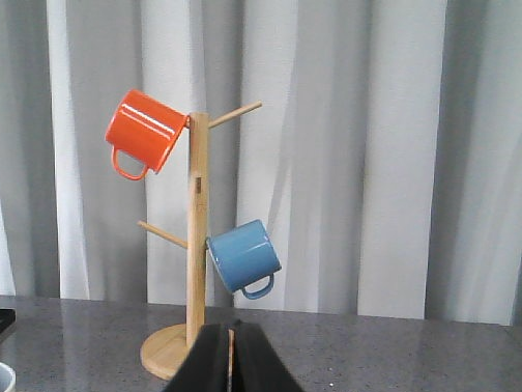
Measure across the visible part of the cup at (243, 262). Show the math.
Physical size ≈ 6.8 cm
Opposite edges: (218, 274), (273, 250)
Size in the image = √((273 - 218)² + (274 - 250)²) = 60 px
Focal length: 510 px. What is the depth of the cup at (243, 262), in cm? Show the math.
Depth = focal length · physical size / size in the image = 510 · 6.8 / 60 = 57.8 cm
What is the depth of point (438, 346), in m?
0.659
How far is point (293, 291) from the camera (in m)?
0.750
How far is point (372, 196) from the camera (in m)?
0.699
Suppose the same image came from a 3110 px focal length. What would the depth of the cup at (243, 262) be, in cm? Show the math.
Depth = focal length · physical size / size in the image = 3110 · 6.8 / 60 = 352.5 cm
